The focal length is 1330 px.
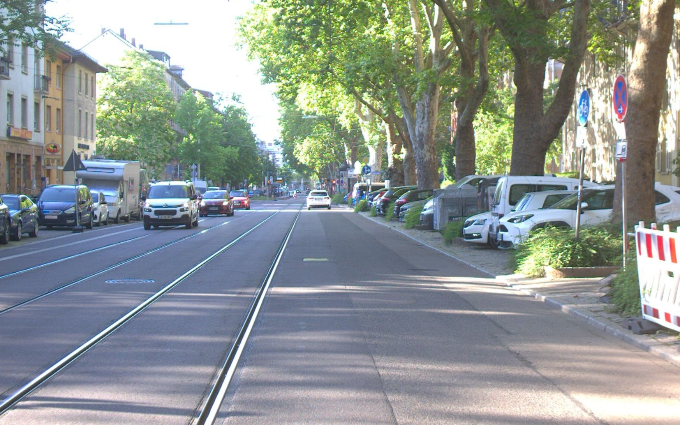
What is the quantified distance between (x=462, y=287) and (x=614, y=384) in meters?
10.4

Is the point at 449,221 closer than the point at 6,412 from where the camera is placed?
No

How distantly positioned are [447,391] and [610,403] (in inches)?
47.4

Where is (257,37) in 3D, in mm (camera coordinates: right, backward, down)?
(-4835, -77756, -10164)

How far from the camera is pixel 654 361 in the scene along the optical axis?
40.4ft

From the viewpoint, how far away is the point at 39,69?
249 ft

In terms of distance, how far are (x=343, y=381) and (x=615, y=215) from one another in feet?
53.8

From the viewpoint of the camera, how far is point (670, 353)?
12677mm

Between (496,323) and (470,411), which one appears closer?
(470,411)

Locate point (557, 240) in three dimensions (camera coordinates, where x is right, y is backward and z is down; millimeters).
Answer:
(3653, -22467, 475)

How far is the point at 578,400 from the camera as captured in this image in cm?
986

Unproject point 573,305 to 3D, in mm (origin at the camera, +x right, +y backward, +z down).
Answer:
(3053, -17437, 1213)

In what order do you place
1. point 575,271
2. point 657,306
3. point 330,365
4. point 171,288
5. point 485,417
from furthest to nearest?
1. point 575,271
2. point 171,288
3. point 657,306
4. point 330,365
5. point 485,417

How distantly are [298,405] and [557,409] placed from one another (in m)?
1.81

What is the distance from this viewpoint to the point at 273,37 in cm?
7628

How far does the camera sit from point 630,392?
1037 centimetres

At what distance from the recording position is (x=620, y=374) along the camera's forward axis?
1131 centimetres

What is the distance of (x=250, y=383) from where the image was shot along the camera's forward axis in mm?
10383

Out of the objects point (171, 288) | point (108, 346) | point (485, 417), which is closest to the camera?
point (485, 417)

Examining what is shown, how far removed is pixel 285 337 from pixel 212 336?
2.44ft

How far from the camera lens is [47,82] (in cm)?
7781

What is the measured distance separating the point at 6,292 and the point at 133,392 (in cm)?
968
